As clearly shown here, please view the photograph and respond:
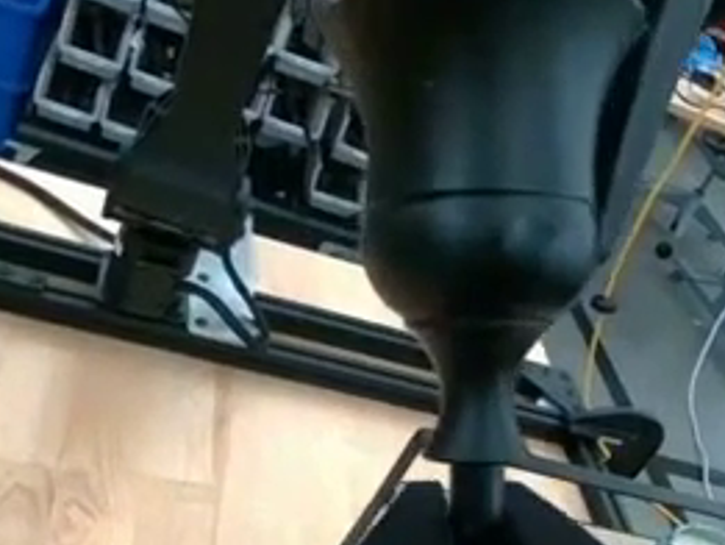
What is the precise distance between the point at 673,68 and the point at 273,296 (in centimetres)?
62.8

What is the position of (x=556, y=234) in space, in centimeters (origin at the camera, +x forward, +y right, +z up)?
(9.1, 2.0, 0.4)

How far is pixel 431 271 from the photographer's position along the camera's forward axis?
92mm

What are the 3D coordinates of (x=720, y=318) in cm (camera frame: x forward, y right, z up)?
(323.5, 130.0, -17.0)

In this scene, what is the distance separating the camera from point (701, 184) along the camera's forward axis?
404.1 centimetres

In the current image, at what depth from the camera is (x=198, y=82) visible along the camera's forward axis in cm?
52.0

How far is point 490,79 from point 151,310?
573 millimetres

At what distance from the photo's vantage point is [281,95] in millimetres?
2374

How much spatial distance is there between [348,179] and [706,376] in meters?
1.487

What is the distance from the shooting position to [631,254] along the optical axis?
3.667m

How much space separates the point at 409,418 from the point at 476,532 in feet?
2.027

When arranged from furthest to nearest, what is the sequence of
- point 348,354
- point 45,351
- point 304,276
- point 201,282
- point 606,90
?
1. point 304,276
2. point 348,354
3. point 201,282
4. point 45,351
5. point 606,90

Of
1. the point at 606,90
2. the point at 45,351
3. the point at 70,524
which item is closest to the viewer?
the point at 606,90

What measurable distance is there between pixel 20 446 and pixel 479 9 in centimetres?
50.4

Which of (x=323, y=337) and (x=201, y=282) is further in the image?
(x=323, y=337)

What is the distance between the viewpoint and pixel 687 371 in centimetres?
303.7

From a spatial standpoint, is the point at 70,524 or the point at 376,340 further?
the point at 376,340

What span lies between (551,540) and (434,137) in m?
0.042

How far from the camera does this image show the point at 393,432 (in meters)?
0.680

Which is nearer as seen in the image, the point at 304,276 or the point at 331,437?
the point at 331,437

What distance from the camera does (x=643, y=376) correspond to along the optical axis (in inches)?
113.02

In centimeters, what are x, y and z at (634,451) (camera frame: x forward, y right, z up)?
(77.1, 23.8, -15.7)

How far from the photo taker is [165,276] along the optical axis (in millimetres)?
623
